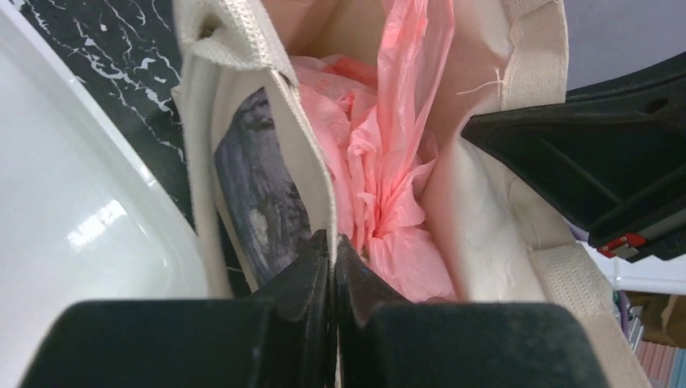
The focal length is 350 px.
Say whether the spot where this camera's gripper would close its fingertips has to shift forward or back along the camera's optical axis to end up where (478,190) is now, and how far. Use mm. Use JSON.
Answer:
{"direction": "forward", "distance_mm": 55}

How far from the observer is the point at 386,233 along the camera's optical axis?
0.208 metres

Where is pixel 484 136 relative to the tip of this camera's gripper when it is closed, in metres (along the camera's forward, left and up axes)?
(0.039, -0.082, 0.051)

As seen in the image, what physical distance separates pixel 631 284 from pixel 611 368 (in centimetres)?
26.1

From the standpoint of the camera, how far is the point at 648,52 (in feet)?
1.457

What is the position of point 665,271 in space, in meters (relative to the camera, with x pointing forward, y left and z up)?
(0.351, -0.335, -0.075)

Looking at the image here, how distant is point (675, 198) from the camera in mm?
136

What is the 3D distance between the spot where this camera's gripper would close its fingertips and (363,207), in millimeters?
57

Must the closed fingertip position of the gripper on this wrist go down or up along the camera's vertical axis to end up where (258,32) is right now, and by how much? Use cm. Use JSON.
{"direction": "up", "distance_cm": 7.2}

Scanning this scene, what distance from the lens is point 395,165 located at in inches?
8.01

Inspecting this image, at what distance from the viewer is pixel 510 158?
0.615 ft

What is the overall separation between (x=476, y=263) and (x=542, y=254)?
0.037 metres

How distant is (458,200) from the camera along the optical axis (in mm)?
207

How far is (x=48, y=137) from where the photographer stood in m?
0.308

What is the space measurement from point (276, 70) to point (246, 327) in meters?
0.103

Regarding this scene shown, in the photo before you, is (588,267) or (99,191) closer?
(588,267)

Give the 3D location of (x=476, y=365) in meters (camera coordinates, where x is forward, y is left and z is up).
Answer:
(0.030, -0.012, -0.014)

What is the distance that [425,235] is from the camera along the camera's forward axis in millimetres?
222

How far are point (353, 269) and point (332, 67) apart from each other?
0.218 m

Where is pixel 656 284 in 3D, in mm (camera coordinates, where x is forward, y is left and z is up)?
(356, -330, -89)

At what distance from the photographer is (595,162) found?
0.160 meters

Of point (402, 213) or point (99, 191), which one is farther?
point (99, 191)

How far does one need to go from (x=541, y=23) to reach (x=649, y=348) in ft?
8.404

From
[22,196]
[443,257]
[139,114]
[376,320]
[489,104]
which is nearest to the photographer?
[376,320]

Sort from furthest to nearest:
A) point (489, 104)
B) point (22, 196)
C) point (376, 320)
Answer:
point (22, 196) > point (489, 104) > point (376, 320)

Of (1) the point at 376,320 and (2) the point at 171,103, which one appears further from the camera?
(2) the point at 171,103

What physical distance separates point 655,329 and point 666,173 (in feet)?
8.162
